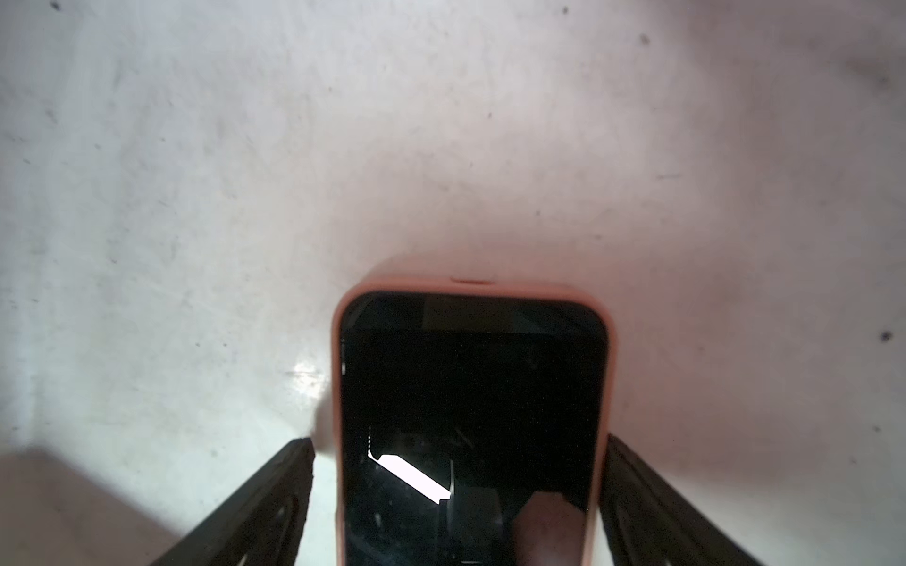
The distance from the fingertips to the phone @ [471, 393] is 2.8 cm.
